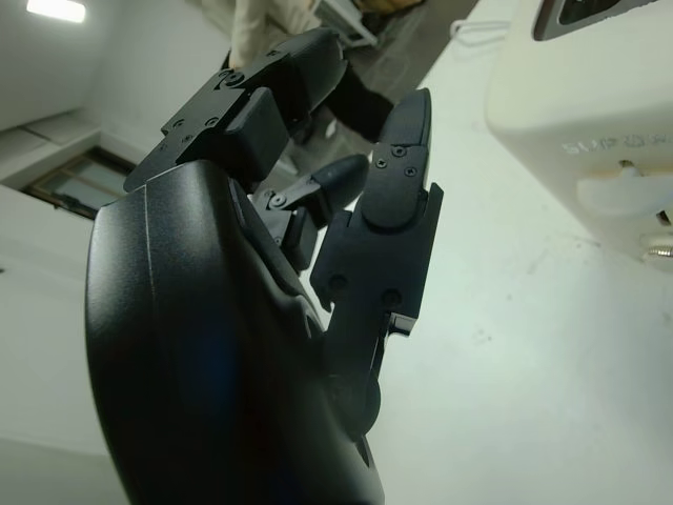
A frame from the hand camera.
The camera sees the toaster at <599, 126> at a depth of 79 mm.
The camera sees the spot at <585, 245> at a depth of 166 mm.
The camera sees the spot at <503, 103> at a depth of 100 mm.
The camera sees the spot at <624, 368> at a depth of 136 mm.
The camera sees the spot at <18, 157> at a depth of 1689 mm.
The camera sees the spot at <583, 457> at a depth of 136 mm.
